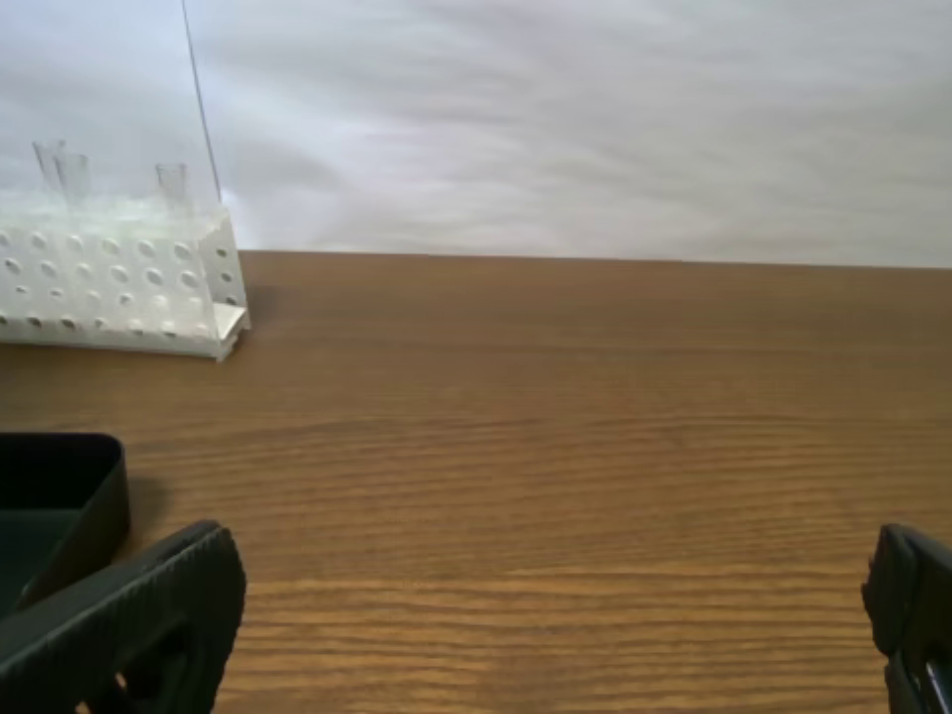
How far must the arm move sideways so the gripper is aligned with the black tray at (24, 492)? left: 10.5 inches
What is the forward (approach-axis) distance from the jaw tips to the black tray? ~5.5 inches
